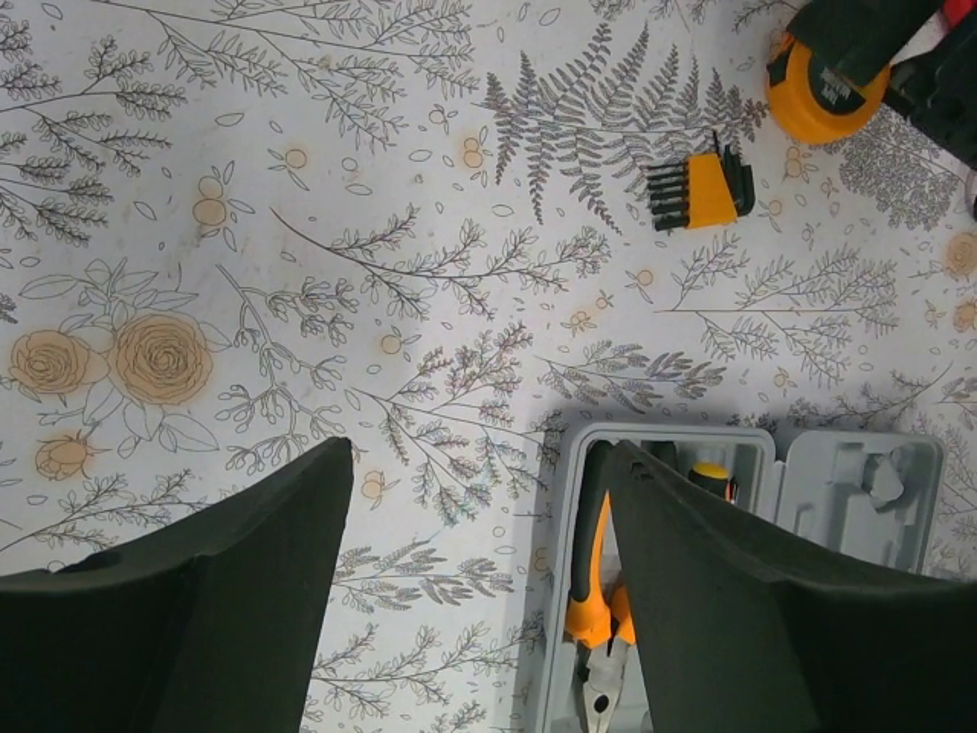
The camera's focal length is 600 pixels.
Prompt: How far past the fingertips, in the pointing direction, is the round orange tape measure (mm)?
Response: 214 mm.

Prompt: How far past the fingertips, in the pointing direction, is the floral cloth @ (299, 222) (mm)?
Response: 134 mm.

Prompt: How far in front of the tool tip does the pliers sit along the gripper's pointing direction, ignoring sideways offset (mm)?
Response: 12 mm.

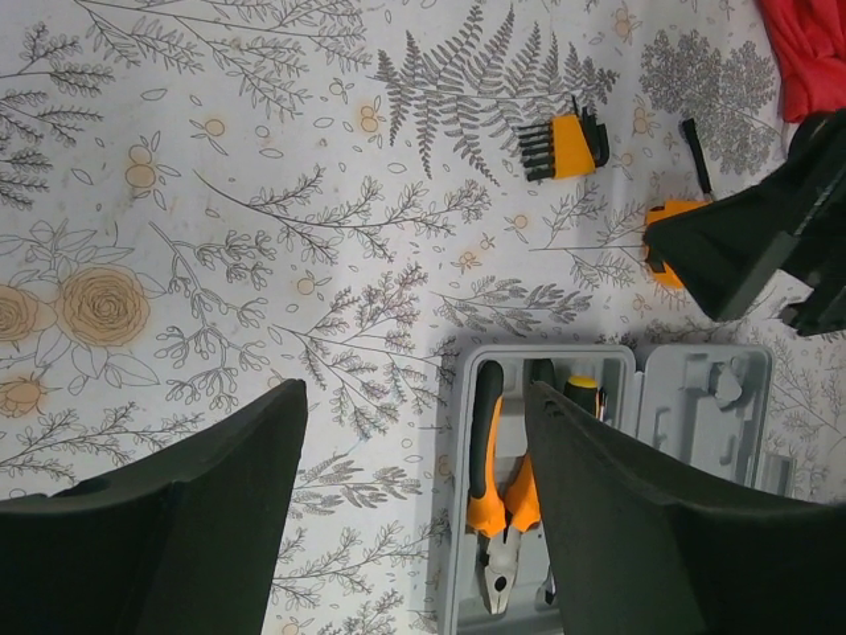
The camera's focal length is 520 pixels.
Prompt: How far past the fingertips, in the pointing direction, is the pliers (mm)?
Response: 25 mm.

